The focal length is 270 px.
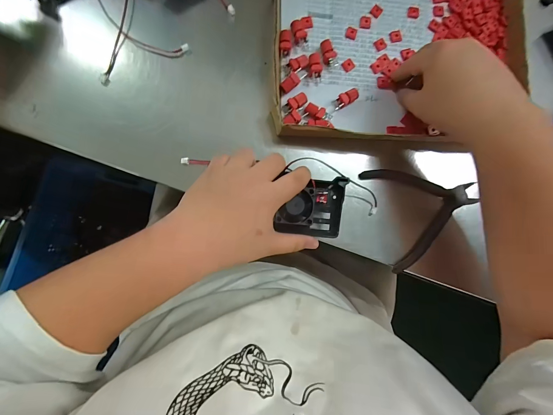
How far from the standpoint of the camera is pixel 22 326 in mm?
210

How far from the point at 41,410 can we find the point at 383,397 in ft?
0.877

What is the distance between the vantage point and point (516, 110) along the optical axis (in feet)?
0.759

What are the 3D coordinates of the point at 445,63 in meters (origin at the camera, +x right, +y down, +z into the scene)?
(0.164, -0.139, 0.263)

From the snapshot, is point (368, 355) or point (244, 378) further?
point (368, 355)

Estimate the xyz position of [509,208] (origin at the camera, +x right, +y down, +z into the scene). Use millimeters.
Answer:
(219, 1, 255)

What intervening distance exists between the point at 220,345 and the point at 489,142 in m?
0.306

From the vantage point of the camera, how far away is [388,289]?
18.24 inches

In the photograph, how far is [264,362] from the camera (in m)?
0.239

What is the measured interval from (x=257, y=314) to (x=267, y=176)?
14.3 centimetres

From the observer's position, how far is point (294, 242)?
281 millimetres

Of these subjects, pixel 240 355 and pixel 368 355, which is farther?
pixel 368 355

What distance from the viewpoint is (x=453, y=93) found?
26.5 cm

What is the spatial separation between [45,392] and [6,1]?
46.6cm

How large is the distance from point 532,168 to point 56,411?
0.435 metres

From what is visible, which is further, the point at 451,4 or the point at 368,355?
the point at 451,4

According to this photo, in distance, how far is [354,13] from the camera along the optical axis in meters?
0.348

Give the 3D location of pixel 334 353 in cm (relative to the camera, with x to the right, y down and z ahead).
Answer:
(5.8, 14.8, 27.4)

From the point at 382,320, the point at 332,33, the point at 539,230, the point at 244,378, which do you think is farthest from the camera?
the point at 382,320

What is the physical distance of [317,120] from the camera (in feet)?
1.045

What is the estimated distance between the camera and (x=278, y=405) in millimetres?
210

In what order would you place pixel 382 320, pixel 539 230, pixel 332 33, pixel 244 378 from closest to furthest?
pixel 244 378
pixel 539 230
pixel 332 33
pixel 382 320

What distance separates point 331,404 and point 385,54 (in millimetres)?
385
